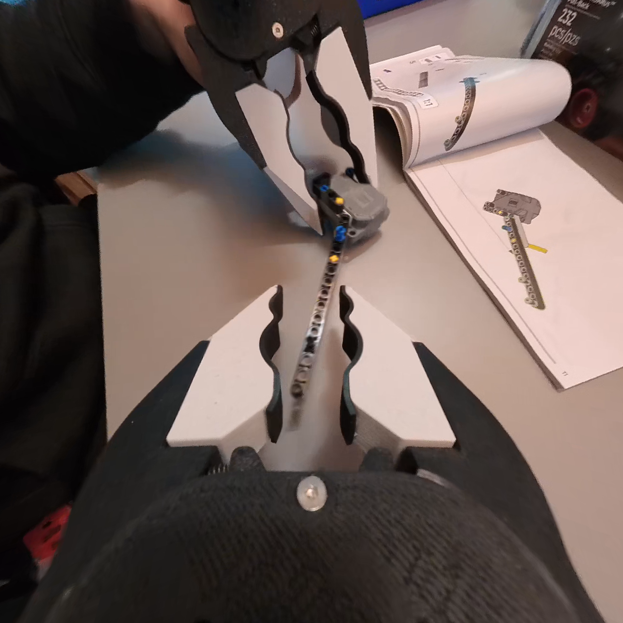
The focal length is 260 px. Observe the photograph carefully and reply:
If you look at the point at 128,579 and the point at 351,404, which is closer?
the point at 128,579

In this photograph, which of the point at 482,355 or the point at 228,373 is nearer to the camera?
the point at 228,373

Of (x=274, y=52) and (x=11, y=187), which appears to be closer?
(x=274, y=52)

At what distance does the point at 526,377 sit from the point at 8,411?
13.71 inches

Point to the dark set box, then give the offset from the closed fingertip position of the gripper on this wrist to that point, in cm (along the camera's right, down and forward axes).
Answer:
(580, 50), offset (21.1, -19.1, 5.3)

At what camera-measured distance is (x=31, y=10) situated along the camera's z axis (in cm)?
18.8

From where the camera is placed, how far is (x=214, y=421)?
6.7cm

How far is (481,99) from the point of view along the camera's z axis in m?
0.201

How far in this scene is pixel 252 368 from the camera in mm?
82

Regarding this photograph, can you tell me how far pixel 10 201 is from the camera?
232 mm

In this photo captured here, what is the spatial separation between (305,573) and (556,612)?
3.6cm

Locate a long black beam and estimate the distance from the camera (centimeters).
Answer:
[320,320], 15.1 centimeters

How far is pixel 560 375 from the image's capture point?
15.3 centimetres

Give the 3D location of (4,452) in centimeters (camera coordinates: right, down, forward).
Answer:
(-21.4, 9.8, 18.3)

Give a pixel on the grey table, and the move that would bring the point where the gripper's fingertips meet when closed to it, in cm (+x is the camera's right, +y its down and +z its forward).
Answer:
[202,269], offset (-8.9, -2.0, 6.1)

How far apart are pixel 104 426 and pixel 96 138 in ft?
0.867

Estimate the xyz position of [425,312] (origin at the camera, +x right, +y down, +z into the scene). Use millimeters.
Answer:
(79, 1, 180)

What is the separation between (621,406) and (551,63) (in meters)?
0.257

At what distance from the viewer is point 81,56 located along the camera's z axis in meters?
0.195

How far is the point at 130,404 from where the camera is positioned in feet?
0.573
